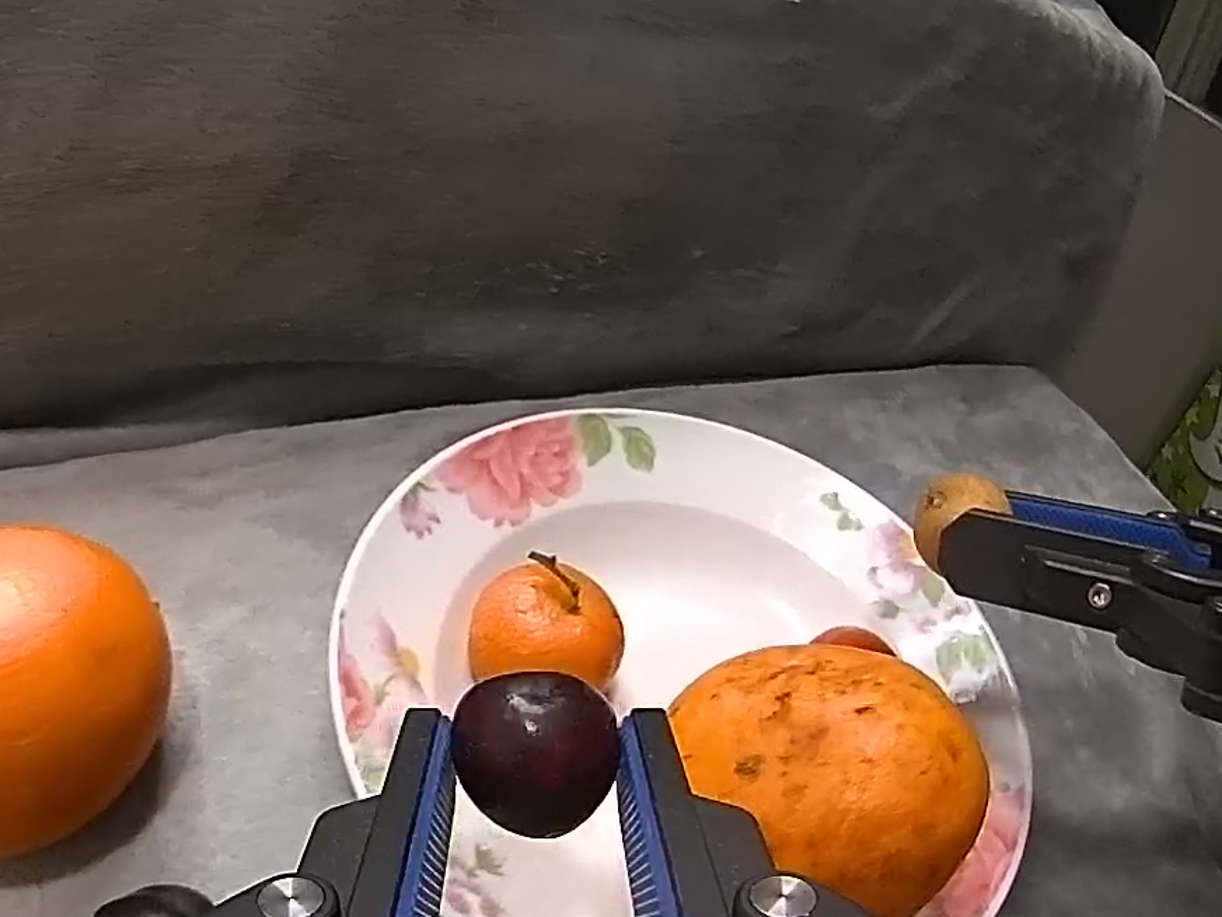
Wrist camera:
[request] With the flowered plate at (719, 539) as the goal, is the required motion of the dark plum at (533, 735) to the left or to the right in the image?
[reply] right
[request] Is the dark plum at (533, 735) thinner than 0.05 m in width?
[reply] Yes
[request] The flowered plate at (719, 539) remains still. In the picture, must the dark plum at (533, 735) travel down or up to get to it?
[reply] up
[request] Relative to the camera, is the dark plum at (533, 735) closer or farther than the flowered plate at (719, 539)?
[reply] closer
